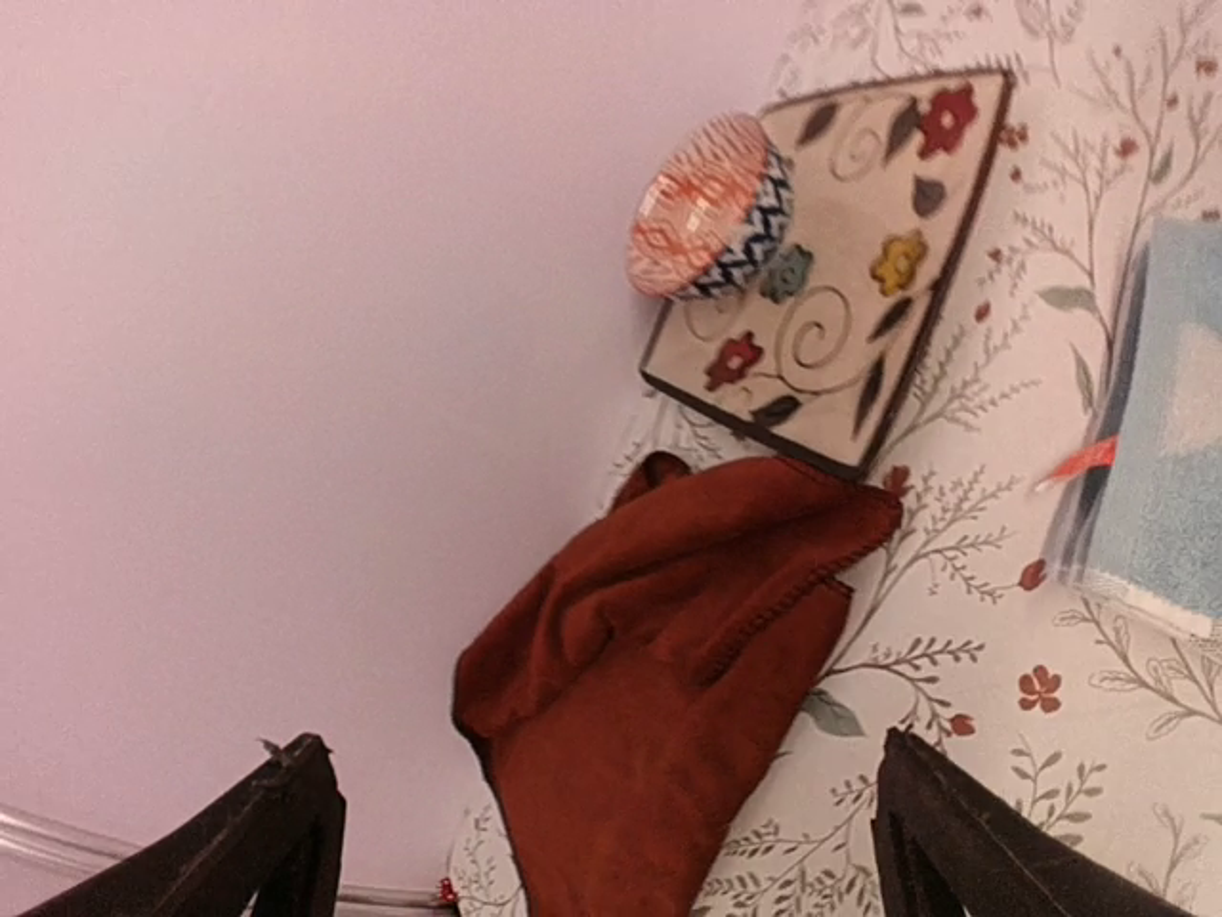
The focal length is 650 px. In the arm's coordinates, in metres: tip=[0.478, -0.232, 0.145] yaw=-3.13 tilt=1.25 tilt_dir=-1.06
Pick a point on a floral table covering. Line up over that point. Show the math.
Floral table covering: at (1079, 711)
Going straight down, the gripper lands at: (1006, 748)
Gap right in the picture ~ 0.027 m
Gap up in the picture ~ 0.006 m
Picture right, in the arm's axes = (cos(yaw), sin(yaw)) = (cos(-3.13), sin(-3.13)) = (-1.000, -0.012)
Picture up, in the arm's axes = (-sin(yaw), cos(yaw)) = (0.012, -1.000)
Move = gap right * picture right + gap up * picture up = 0.027 * (-1.000, -0.012) + 0.006 * (0.012, -1.000) = (-0.027, -0.006) m
Target = tip + move = (0.478, -0.232) + (-0.027, -0.006) = (0.451, -0.238) m
Length of the move = sqrt((-0.027)**2 + (-0.006)**2) = 0.028 m
Lined up before the move (within 0.02 m)? 0.028 >= 0.02, so no
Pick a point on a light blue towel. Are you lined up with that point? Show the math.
Light blue towel: at (1152, 558)
Going straight down, the gripper lands at: (1006, 748)
Gap right in the picture ~ 0.064 m
Gap up in the picture ~ 0.041 m
Picture right, in the arm's axes = (cos(yaw), sin(yaw)) = (cos(-3.13), sin(-3.13)) = (-1.000, -0.012)
Picture up, in the arm's axes = (-sin(yaw), cos(yaw)) = (0.012, -1.000)
Move = gap right * picture right + gap up * picture up = 0.064 * (-1.000, -0.012) + 0.041 * (0.012, -1.000) = (-0.064, -0.042) m
Target = tip + move = (0.478, -0.232) + (-0.064, -0.042) = (0.414, -0.274) m
Length of the move = sqrt((-0.064)**2 + (-0.042)**2) = 0.077 m
Lined up (within 0.02 m)? 0.077 >= 0.02, so no
